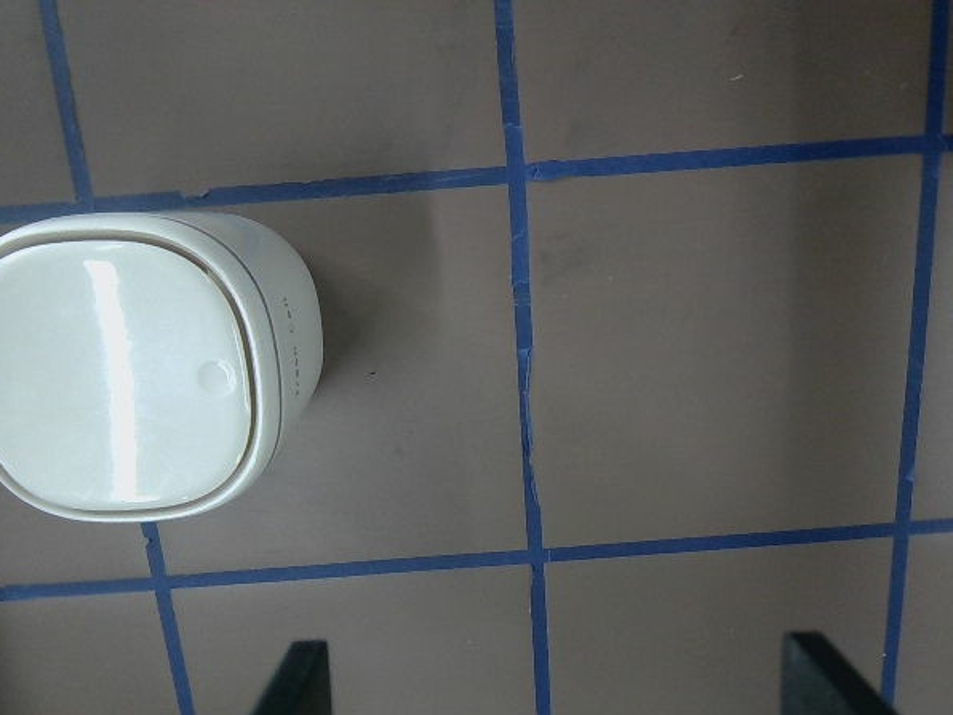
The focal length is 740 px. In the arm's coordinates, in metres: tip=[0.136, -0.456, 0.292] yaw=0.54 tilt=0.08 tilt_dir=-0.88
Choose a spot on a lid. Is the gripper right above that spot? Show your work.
Lid: at (117, 391)
Where the gripper would land: (510, 387)
Offset right in the image ≈ -0.161 m
Offset up in the image ≈ 0.031 m
Image right, in the arm's axes = (cos(yaw), sin(yaw)) = (cos(0.54), sin(0.54)) = (0.858, 0.514)
Image up, in the arm's axes = (-sin(yaw), cos(yaw)) = (-0.514, 0.858)
Move = offset right * image right + offset up * image up = -0.161 * (0.858, 0.514) + 0.031 * (-0.514, 0.858) = (-0.154, -0.056) m
Goal = tip + move = (0.136, -0.456) + (-0.154, -0.056) = (-0.018, -0.512) m
Length of the move = sqrt((-0.154)^2 + (-0.056)^2) = 0.164 m
Lined up (within 0.02 m)? 0.164 >= 0.02, so no
